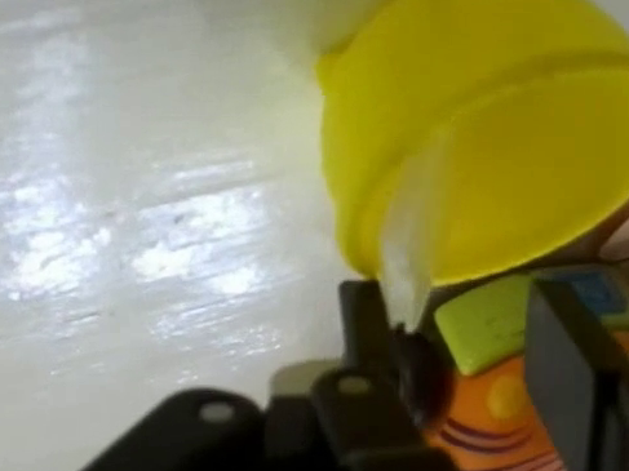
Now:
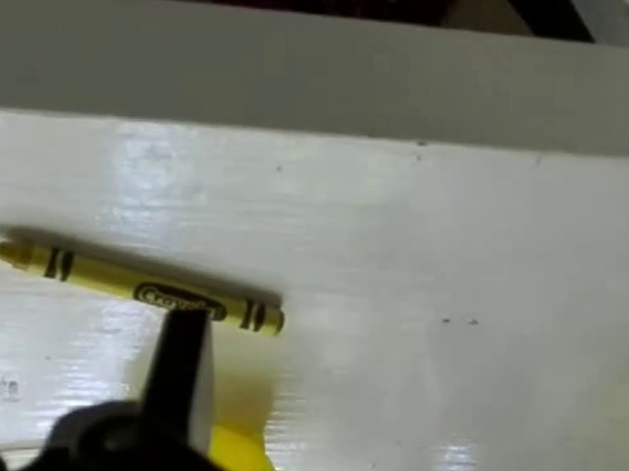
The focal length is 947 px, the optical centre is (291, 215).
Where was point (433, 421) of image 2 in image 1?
out of view
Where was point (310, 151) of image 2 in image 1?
out of view
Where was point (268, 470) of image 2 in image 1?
[614, 46]
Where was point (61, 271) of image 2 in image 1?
out of view
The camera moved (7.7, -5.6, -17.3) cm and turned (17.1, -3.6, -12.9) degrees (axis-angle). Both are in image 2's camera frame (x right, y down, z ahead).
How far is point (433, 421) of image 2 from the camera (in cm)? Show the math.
In image 1: out of view, so can't triangulate
Depth by eye ≈ 34.2 cm
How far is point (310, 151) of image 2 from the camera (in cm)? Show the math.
In image 1: out of view, so can't triangulate
Depth by eye ≈ 24.9 cm
